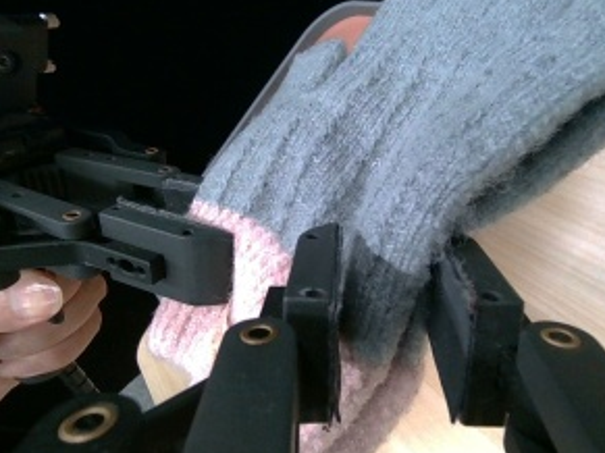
I'd like the distance from the camera to the spot at pixel x=150, y=275. A rough figure will do.
13 cm.
Please report the distance between the lens and the spot at pixel x=587, y=300. A rough figure will do.
23 cm.
Give me the depth of the spot at pixel x=300, y=217. A rough figure will do.
13 cm.
Estimate the distance from the camera to the spot at pixel x=531, y=173. A rough figure will do.
9 cm.
